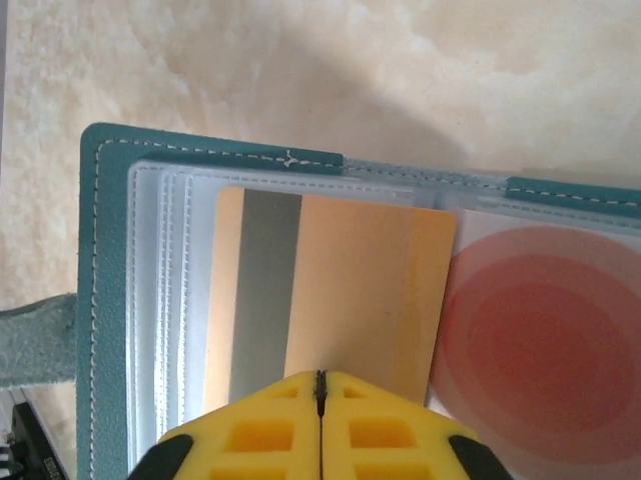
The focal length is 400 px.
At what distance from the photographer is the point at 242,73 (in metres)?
0.149

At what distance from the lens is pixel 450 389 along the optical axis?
0.095 metres

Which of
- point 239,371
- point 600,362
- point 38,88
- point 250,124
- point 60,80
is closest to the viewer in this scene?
point 600,362

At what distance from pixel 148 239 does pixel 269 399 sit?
0.046 meters

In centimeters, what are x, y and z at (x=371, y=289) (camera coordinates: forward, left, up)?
(9.2, -1.2, -1.1)

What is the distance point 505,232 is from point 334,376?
48mm

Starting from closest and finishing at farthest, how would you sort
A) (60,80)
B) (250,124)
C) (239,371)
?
(239,371) < (250,124) < (60,80)

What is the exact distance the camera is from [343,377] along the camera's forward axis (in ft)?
0.280

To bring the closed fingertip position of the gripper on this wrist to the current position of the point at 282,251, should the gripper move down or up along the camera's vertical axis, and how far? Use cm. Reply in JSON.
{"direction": "up", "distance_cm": 3.4}

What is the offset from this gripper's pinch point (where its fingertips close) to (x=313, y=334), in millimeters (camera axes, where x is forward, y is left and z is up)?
(1, 2, 14)

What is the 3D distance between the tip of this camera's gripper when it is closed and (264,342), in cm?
1.8

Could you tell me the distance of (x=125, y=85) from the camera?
209 millimetres

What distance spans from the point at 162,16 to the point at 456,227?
0.570 ft

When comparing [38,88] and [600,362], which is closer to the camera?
[600,362]

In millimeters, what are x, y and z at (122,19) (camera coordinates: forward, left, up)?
(207, 105, 120)

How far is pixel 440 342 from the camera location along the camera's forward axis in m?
0.094

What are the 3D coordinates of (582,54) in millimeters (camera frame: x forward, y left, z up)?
(81, -55, 40)

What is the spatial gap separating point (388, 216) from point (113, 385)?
0.080 m

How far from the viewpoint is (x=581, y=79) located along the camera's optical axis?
0.082m

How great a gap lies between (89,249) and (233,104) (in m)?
0.085

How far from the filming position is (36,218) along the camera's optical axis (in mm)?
316

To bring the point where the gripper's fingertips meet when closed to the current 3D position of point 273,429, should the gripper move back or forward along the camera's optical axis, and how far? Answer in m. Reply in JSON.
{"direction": "back", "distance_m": 0.023}

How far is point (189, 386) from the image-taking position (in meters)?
0.101

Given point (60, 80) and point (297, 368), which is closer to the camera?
point (297, 368)

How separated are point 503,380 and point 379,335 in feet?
0.095

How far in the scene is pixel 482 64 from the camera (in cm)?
9.4

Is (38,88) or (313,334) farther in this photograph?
(38,88)
